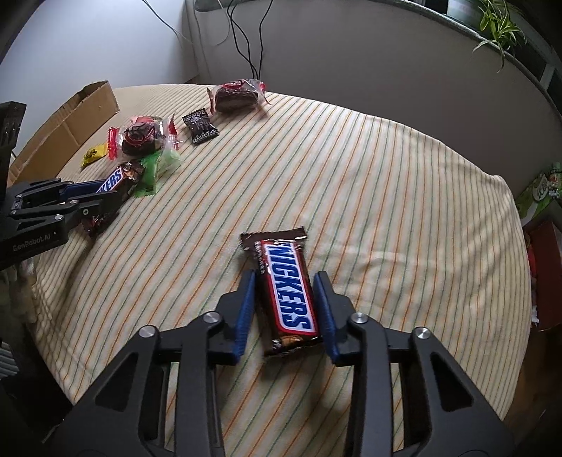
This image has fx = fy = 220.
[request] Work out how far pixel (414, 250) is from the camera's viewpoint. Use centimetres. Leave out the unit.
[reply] 13.4
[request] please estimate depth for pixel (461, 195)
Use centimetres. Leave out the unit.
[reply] 15.8
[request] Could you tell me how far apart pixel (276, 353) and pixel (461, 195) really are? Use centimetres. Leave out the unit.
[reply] 21.1
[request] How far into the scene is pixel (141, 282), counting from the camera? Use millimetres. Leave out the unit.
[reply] 123
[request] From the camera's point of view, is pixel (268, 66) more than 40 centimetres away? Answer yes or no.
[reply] Yes
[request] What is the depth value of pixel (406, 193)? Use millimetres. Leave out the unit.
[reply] 159
